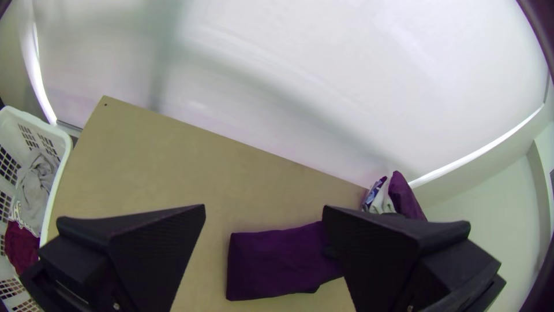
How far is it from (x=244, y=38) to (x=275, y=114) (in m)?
0.251

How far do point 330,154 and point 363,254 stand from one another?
70.3cm

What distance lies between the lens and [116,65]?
0.380m

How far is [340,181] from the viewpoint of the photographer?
2.244 feet

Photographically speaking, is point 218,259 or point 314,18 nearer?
point 314,18

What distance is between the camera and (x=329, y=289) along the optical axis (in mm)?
472

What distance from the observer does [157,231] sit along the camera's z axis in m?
0.061

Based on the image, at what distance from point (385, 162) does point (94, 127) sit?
1.037m

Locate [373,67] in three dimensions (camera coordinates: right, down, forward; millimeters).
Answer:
(265, -221, 390)

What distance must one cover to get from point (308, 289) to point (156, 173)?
1.458 feet

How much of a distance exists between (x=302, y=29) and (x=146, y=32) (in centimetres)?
34.1

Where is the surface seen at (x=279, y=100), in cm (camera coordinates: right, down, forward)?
(4.3, -16.0, 52.4)

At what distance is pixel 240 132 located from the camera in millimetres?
644

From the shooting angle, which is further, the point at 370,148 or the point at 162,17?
the point at 370,148

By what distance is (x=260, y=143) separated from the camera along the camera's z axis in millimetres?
690

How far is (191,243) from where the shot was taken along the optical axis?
0.284 ft

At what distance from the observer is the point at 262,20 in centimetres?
32.5

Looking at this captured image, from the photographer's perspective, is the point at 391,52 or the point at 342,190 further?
the point at 342,190

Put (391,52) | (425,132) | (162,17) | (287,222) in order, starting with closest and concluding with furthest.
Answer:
(162,17) < (391,52) < (287,222) < (425,132)

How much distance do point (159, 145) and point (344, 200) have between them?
60.4 centimetres

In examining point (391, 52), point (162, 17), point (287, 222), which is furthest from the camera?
point (287, 222)

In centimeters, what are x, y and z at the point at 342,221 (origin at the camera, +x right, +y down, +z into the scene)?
(3.7, 2.9, 8.6)

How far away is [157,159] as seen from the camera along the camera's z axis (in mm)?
397
